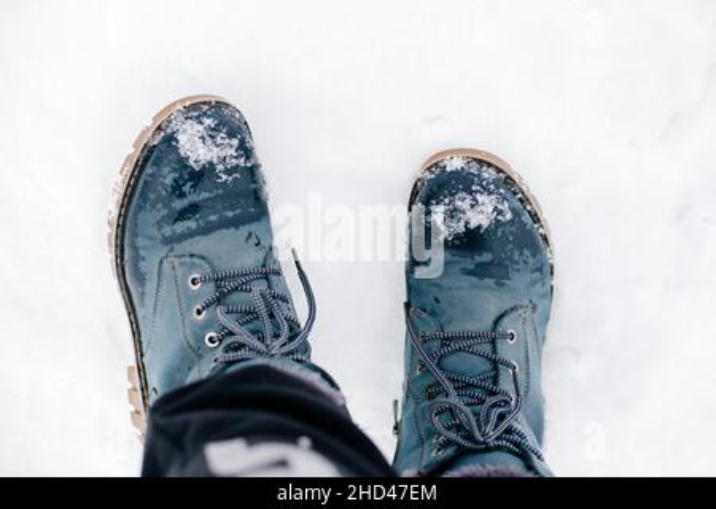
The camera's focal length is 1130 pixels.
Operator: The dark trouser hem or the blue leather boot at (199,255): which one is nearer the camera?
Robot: The dark trouser hem.
